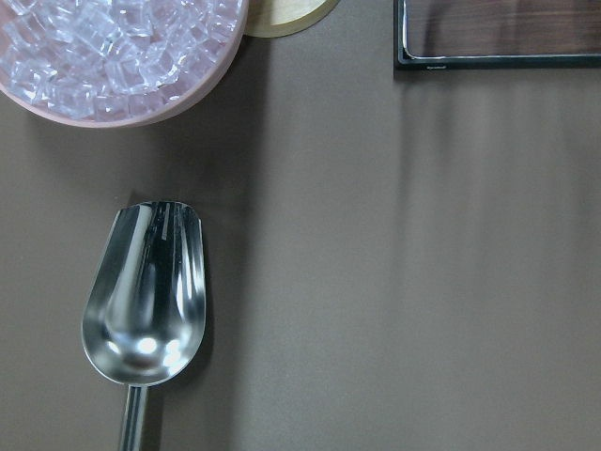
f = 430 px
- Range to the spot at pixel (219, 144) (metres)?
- Roughly 0.377 m from the viewpoint.
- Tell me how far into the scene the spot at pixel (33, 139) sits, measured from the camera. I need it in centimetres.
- Maybe 38.1 cm.
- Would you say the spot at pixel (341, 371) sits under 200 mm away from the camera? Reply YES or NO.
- NO.
